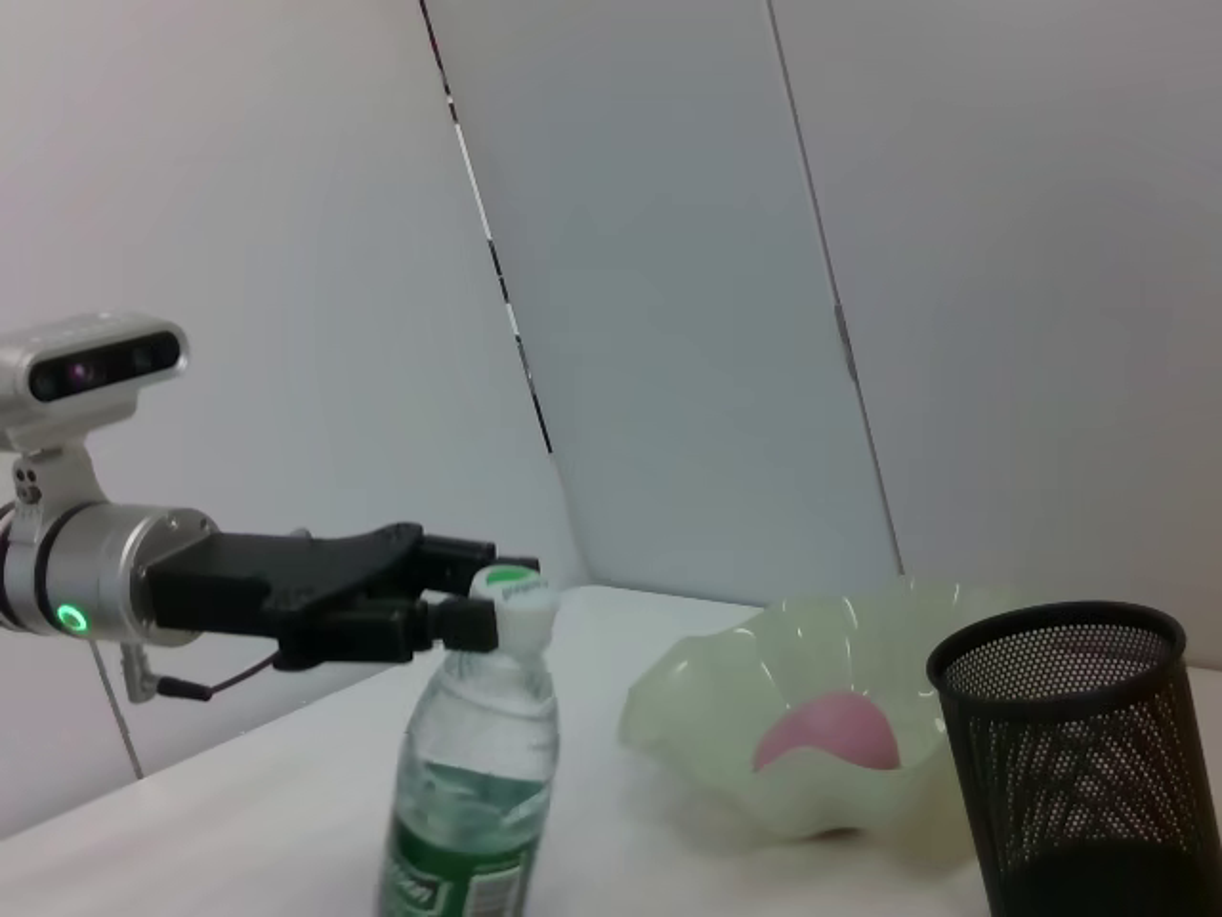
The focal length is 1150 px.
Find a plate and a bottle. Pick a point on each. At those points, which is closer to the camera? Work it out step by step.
Plate: at (709, 717), depth ~ 60.7 cm
Bottle: at (468, 793), depth ~ 43.4 cm
Compare the depths: 43.4 < 60.7
Answer: bottle
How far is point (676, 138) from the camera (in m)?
0.778
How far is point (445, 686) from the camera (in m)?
0.444
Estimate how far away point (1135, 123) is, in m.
0.522
